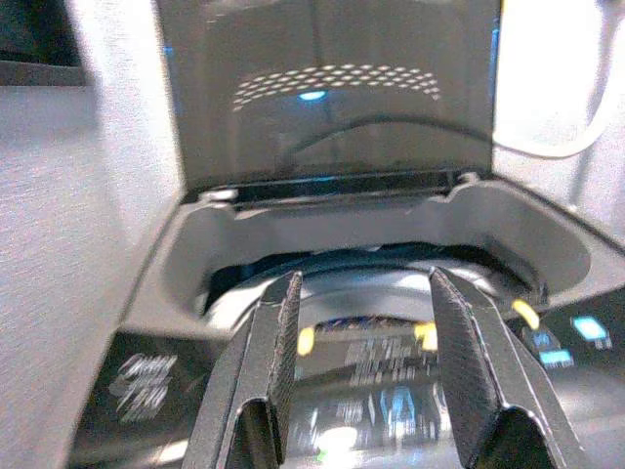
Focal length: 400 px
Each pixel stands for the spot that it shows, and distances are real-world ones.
### Distance of pixel <189, 49> relative to pixel <523, 60>? Answer in a sentence.
The 3D distance between pixel <523, 60> and pixel <189, 49> comes to 576 millimeters.

### Distance of pixel <375, 229> relative to pixel <172, 42>? Answer in a sentence.
The 3D distance between pixel <172, 42> and pixel <375, 229> comes to 361 millimeters.

### Distance of pixel <120, 293> relative to pixel <600, 25>? Answer in a sentence.
The 3D distance between pixel <600, 25> and pixel <120, 293> comes to 867 millimeters.

### Please compare pixel <172, 42> and pixel <600, 25> and say which is nearer to the camera. Answer in a sentence.
Weighing pixel <172, 42> against pixel <600, 25> for camera distance, the nearer is pixel <172, 42>.

### Of pixel <120, 293> and pixel <189, 49>, which lies nearer to the camera? Answer in a sentence.
Between pixel <120, 293> and pixel <189, 49>, the lens is nearest to pixel <120, 293>.

### Measured from the camera, is pixel <375, 229> farther than pixel <523, 60>? Yes or no?
no

### So how far away from us is pixel <276, 348> in this picture? Answer in a sentence.
From where the picture was taken, pixel <276, 348> is about 78 millimeters away.

